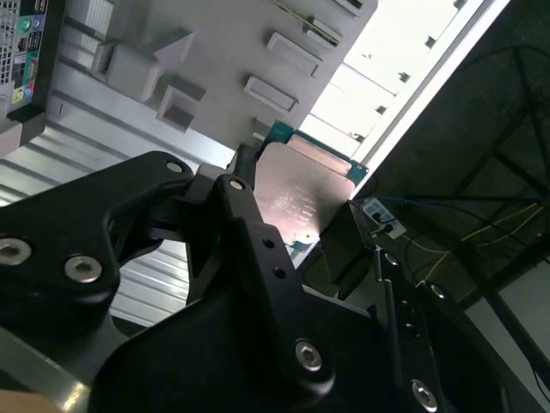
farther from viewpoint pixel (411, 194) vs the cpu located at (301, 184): Pixel (411, 194).
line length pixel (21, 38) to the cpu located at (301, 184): 31.7 cm.
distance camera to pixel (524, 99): 117.1 cm.
